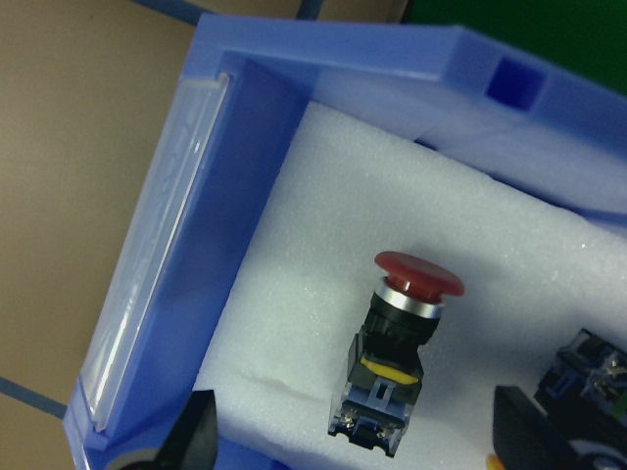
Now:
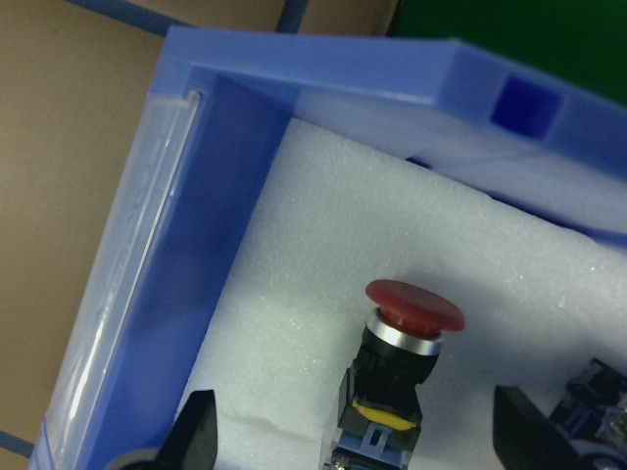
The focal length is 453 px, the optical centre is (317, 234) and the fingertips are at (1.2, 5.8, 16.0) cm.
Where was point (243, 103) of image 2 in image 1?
[267, 86]
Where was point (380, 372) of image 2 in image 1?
[386, 333]
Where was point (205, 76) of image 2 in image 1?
[234, 60]
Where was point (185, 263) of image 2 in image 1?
[212, 235]
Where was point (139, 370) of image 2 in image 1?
[168, 330]
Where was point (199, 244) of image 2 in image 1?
[225, 216]
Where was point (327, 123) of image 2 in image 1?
[342, 106]
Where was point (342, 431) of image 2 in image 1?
[351, 385]
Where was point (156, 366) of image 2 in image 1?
[183, 327]
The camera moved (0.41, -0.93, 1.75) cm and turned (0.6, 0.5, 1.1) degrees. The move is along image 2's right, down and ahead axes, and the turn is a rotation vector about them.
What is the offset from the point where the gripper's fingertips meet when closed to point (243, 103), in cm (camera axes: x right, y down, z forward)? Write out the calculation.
In image 1: (267, 86)
Lens distortion: small
Corrected for the turn = (267, 86) rotated by (-0.6, -0.5, -1.1) degrees = (260, 92)
Parallax in x = 260 - 243 = 17 px
Pixels from centre = 260 - 317 = -57 px
Depth = (focal length * move right - pixels from centre * move ahead) / parallax = (453 * 0.41 - (-57) * 1.75) / 17 = (185.73 - (-99.75)) / 17 = 285.48 / 17 = 16.8 cm
Right of the camera = (x - centre x) * depth / focal length = (243 - 317) * 16.8 / 453 = -2.7 cm
Down from the camera = (y - centre y) * depth / focal length = (103 - 234) * 16.8 / 453 = -4.9 cm
Offset = (right, down, depth) - fingertips = (-2.7, -4.9, 16.8) - (1.2, 5.8, 16.0) = (-3.9, -10.7, 0.8) cm
Would closing now pinch that exact spot? no
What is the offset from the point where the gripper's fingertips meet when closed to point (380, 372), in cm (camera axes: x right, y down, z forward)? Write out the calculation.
In image 1: (386, 333)
Lens distortion: small
Corrected for the turn = (386, 333) rotated by (-0.6, -0.5, -1.1) degrees = (384, 337)
Parallax in y = 337 - 372 = -35 px
Pixels from centre = 337 - 234 = 103 px
Depth = (focal length * move down - pixels from centre * move ahead) / parallax = (453 * (-0.93) - 103 * 1.75) / (-35) = (-421.29 - 180.25) / (-35) = -601.54 / (-35) = 17.2 cm
Right of the camera = (x - centre x) * depth / focal length = (380 - 317) * 17.2 / 453 = 2.4 cm
Down from the camera = (y - centre y) * depth / focal length = (372 - 234) * 17.2 / 453 = 5.2 cm
Offset = (right, down, depth) - fingertips = (2.4, 5.2, 17.2) - (1.2, 5.8, 16.0) = (1.2, -0.6, 1.2) cm
Would closing now pinch that exact spot? maybe
